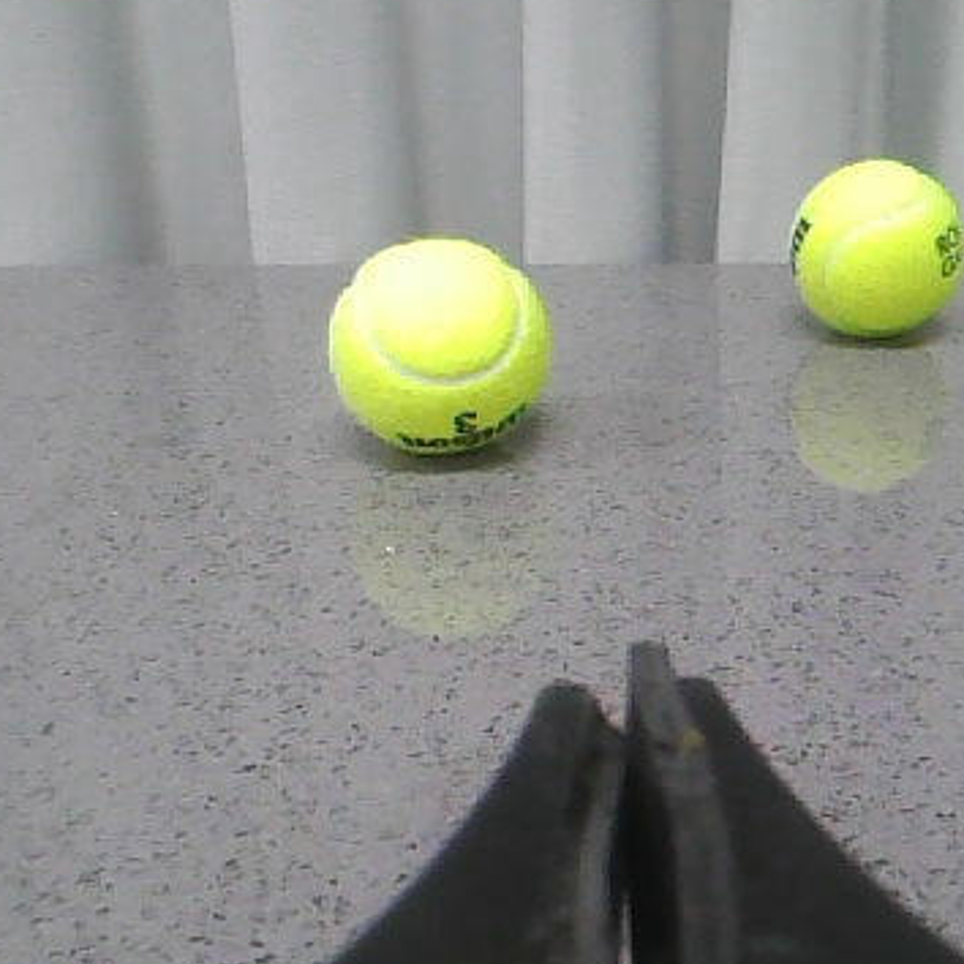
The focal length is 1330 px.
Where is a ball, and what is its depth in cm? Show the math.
Location: (437, 341)
Edge pixels: (328, 347), (551, 347)
Size in pixels = 551 − 328 = 223 px
Real size ≈ 7.0 cm
Depth = focal length × real size ÷ size in pixels = 1330 × 7.0 ÷ 223 = 41.7 cm
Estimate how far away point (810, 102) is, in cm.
63.0
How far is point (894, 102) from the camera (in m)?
0.642
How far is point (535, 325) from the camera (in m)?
0.421
